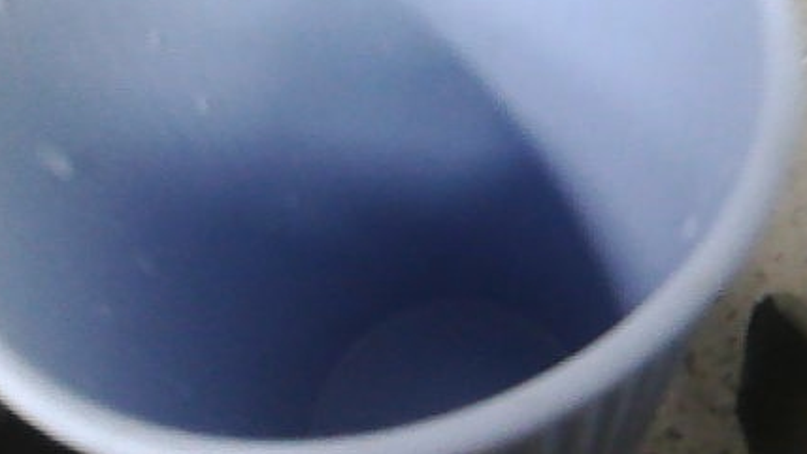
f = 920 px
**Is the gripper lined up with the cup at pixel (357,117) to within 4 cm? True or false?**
true

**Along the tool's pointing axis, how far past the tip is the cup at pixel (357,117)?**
It's 31 mm.

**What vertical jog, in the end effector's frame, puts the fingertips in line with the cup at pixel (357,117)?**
Go 22 mm up.

